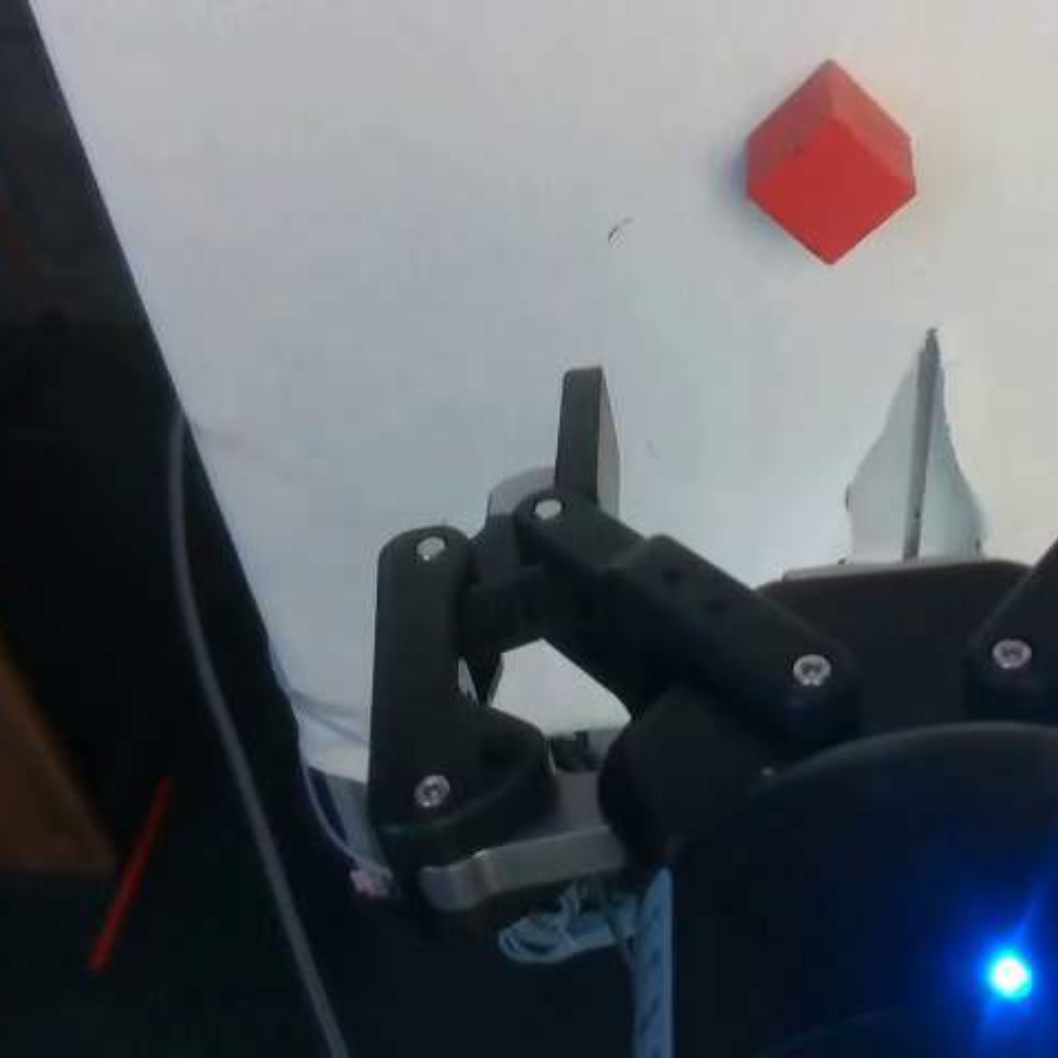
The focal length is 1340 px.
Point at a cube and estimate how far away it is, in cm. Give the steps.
Pixel: (829, 157)
Endpoints: (774, 112), (883, 221)
Apparent span = sqrt((883 - 774)**2 + (221 - 112)**2) = 154 px
Actual span ~ 6.6 cm
Depth = focal length * actual span / apparent span = 1340 * 6.6 / 154 = 57.4 cm
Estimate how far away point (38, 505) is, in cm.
139.8
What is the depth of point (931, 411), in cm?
66.8
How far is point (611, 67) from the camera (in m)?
0.561
